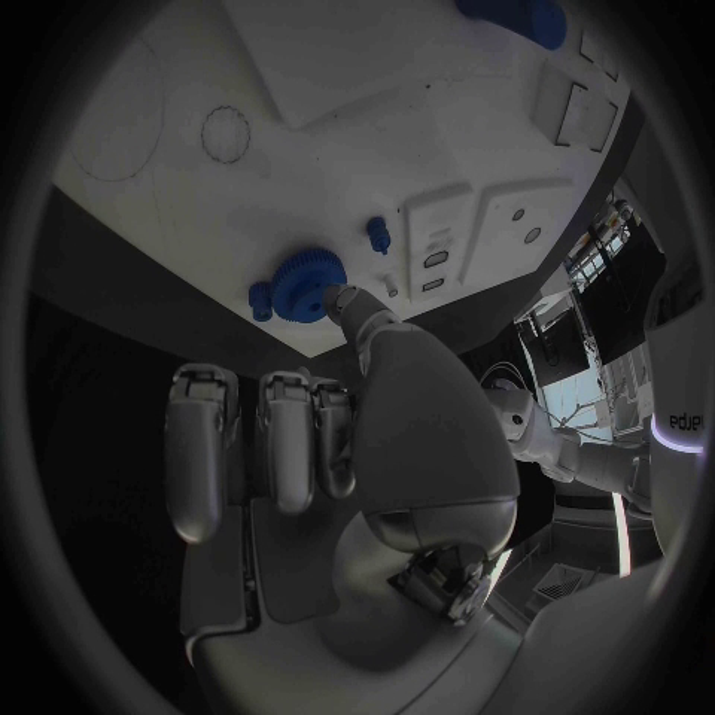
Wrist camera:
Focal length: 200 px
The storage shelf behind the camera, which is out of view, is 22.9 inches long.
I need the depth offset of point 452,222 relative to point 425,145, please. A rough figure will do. About 5 cm.
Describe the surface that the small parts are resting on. They are on a pale, flat tabletop with shallow recesses and outlines.
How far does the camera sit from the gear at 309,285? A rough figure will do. About 14 cm.
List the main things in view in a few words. Robot hand, blue toothed parts, pale table, robot arm
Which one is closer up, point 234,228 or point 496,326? Point 234,228.
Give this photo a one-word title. Robotics
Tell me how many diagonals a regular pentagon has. A regular pentagon has five diagonals.
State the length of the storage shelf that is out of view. The storage shelf is 22.9 inches long.
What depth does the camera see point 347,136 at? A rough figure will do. About 7 cm.
